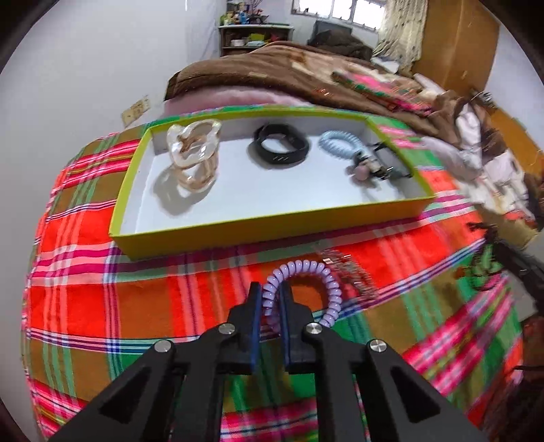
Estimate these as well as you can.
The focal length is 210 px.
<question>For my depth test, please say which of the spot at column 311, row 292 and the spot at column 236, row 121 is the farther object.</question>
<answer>the spot at column 236, row 121</answer>
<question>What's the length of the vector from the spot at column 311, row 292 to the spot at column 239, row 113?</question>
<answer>about 19.8 cm</answer>
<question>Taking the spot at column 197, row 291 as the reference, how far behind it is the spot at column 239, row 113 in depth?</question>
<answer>about 7.7 cm</answer>
